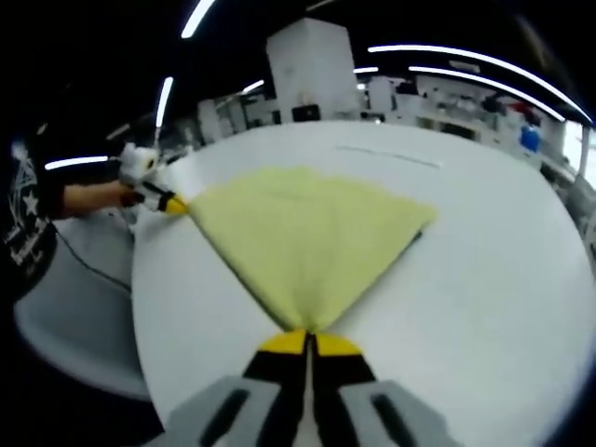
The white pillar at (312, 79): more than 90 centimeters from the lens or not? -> yes
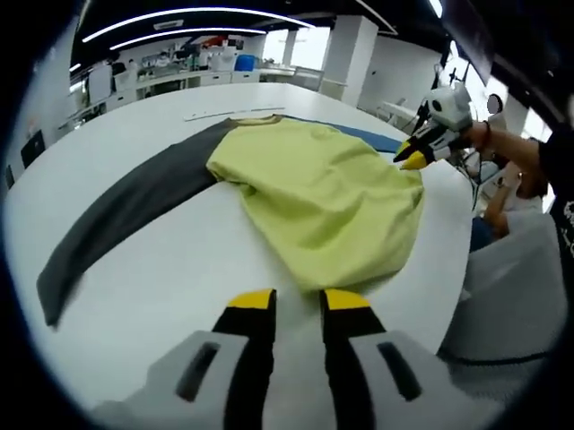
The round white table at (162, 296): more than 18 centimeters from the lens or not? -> no
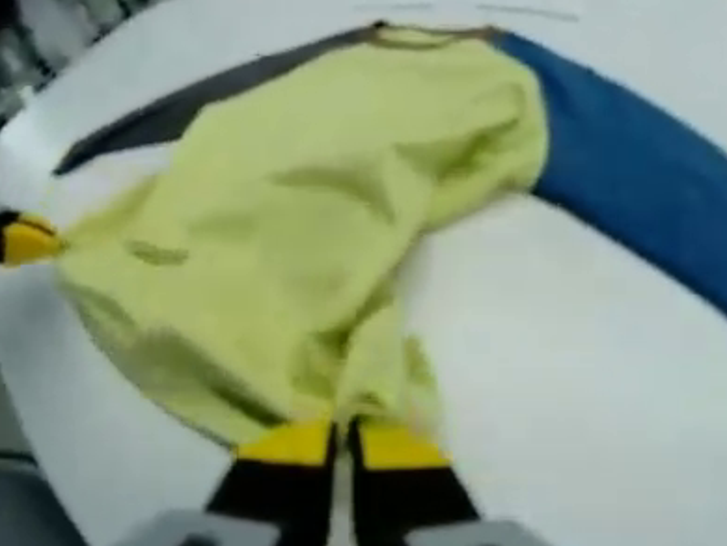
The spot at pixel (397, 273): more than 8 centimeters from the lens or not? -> yes
